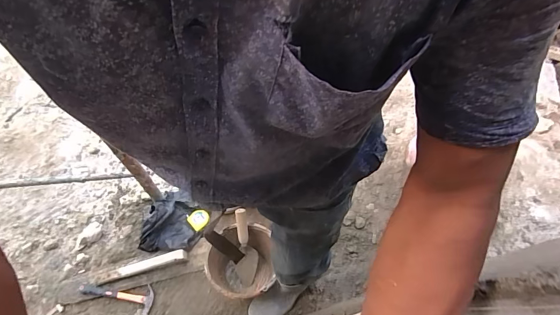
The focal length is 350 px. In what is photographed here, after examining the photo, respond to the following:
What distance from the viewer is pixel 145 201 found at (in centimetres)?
141.0

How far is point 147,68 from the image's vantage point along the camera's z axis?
0.237 m

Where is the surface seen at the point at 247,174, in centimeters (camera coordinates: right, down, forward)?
(-3.5, 1.8, 37.1)

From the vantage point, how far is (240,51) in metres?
0.224

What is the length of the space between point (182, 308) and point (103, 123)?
1093 mm

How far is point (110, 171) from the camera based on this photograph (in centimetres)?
146.8

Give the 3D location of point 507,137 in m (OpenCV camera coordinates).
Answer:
(0.158, -0.014, 0.251)

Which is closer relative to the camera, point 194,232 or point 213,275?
point 213,275

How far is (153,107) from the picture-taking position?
284 millimetres

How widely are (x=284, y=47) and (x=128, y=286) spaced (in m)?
1.312

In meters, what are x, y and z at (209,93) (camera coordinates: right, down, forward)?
(-0.054, -0.049, 0.268)

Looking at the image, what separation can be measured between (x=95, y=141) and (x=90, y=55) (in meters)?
1.504

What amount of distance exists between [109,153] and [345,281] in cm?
109.0

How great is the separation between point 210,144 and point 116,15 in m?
0.149

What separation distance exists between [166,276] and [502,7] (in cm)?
130.9

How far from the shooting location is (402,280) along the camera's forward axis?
0.962 feet

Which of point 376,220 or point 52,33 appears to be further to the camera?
point 376,220

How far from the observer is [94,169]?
4.828 feet

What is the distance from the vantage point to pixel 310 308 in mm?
1215

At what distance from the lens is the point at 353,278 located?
125.3cm

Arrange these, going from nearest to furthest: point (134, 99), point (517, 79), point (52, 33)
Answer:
point (52, 33), point (517, 79), point (134, 99)

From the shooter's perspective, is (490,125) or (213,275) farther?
(213,275)

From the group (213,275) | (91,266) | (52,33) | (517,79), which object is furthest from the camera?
(91,266)
